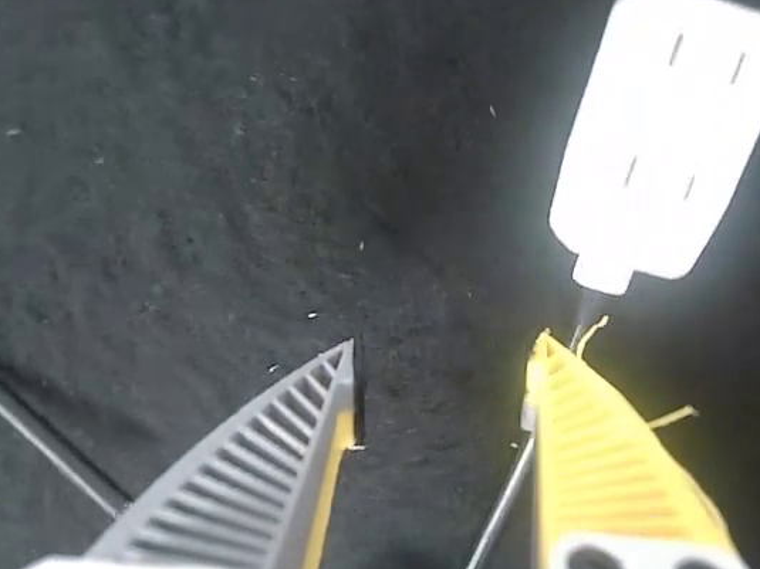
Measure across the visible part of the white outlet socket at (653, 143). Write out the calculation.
Real span ≈ 3.3 cm
Endpoints: (576, 117), (742, 173)
Span in pixels = √((742 − 576)² + (173 − 117)²) = 175 px
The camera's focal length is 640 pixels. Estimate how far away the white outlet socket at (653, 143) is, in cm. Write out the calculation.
Depth = focal length × real span ÷ span in pixels = 640 × 3.3 ÷ 175 = 12.1 cm
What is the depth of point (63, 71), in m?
0.14
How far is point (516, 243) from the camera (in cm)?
14.5
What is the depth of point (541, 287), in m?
0.15
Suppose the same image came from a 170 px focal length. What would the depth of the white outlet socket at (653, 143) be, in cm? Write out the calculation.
Depth = focal length × real span ÷ span in pixels = 170 × 3.3 ÷ 175 = 3.2 cm
